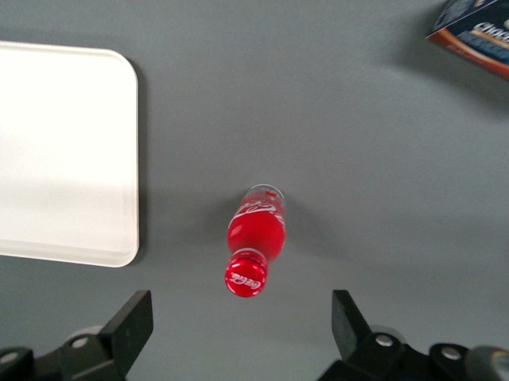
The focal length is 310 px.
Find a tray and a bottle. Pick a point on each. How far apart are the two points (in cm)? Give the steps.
Tray: pixel (69, 98), depth ≈ 36.6 cm
Bottle: pixel (255, 236), depth ≈ 24.4 cm
Gap in the image plane ≈ 26.9 cm
Depth gap = 36.6 − 24.4 = 12.2 cm
Distance = √(gap in the image plane² + depth gap²) = √(26.9² + 12.2²) = 29.5 cm
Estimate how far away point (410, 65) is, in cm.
33.7
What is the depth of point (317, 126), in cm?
35.8
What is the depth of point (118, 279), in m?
0.418
